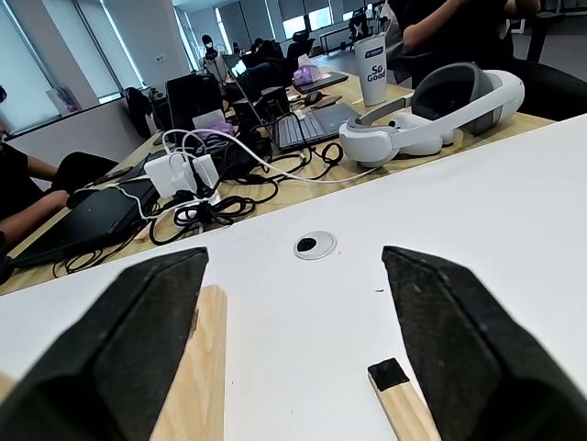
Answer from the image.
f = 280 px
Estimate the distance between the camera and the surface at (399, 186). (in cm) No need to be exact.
Around 42 centimeters

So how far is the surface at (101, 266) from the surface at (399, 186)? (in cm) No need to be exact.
Around 51 centimeters

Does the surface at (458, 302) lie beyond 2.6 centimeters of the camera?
Yes

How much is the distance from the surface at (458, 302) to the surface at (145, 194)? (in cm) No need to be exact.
Around 74 centimeters

